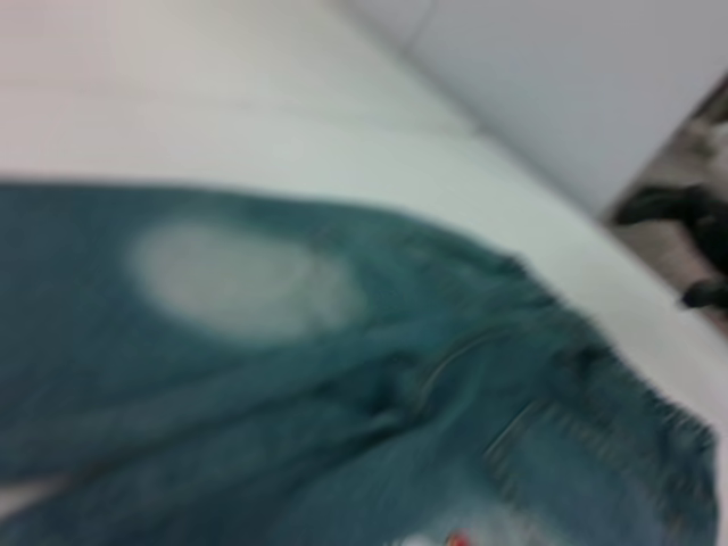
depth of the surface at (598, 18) 0.933 meters
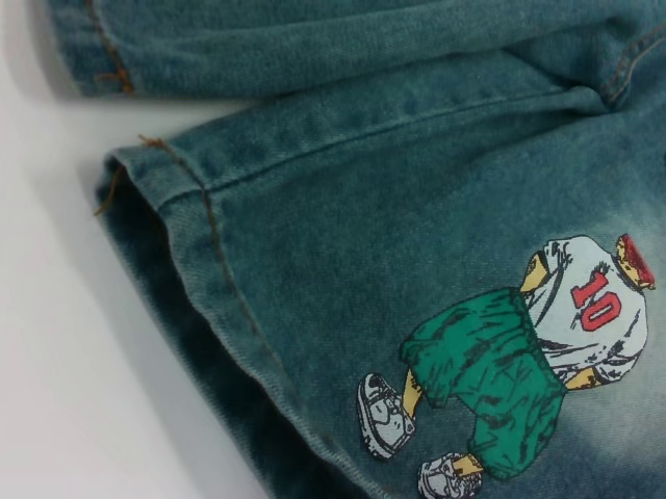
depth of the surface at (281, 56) 0.212 meters
